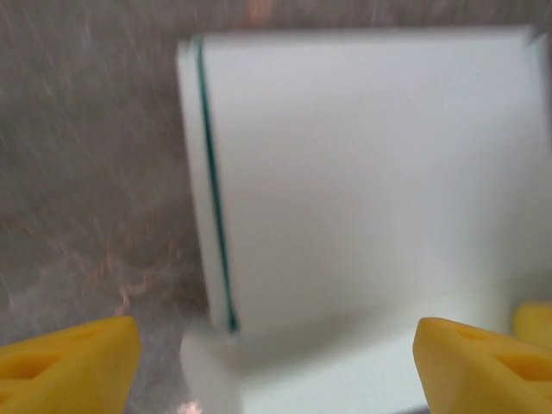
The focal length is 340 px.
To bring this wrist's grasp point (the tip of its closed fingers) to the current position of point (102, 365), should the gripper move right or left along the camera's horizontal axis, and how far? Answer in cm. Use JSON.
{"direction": "left", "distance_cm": 4.0}

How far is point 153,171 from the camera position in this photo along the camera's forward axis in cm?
15.8

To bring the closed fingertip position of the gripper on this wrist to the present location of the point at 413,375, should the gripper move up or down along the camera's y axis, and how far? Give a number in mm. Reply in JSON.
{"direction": "down", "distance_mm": 27}

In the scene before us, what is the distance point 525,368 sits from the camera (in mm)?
71

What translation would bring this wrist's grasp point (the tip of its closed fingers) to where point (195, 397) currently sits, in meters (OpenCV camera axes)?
(-0.037, 0.054, 0.063)

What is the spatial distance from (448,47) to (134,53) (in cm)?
14.0

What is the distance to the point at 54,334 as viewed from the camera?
0.079 m

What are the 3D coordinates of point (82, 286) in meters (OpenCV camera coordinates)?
(-0.085, 0.035, 0.151)

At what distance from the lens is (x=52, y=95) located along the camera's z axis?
150mm

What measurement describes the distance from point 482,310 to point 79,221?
0.571ft

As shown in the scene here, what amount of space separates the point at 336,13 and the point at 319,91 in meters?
0.076

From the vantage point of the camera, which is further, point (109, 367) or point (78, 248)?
point (78, 248)

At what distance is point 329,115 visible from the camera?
13.0 cm

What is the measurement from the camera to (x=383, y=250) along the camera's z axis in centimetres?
12.8

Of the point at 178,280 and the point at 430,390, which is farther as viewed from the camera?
the point at 178,280

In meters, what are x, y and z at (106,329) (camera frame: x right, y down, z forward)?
(-0.040, 0.029, 0.081)

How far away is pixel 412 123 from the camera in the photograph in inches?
5.38

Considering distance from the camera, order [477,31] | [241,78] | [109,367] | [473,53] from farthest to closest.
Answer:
[477,31]
[473,53]
[241,78]
[109,367]

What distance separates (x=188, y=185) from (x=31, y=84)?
8.1cm

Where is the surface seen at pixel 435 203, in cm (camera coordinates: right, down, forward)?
(6.5, -0.2, 13.5)

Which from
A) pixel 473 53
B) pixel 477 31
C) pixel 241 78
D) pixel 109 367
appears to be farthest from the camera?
pixel 477 31

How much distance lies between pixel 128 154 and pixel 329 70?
3.79 inches

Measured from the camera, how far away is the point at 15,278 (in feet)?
0.479

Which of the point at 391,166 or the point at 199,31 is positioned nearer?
the point at 391,166

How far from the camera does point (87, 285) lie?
152 millimetres

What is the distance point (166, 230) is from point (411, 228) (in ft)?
0.352

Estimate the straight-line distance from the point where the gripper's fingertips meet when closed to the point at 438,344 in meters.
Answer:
0.041
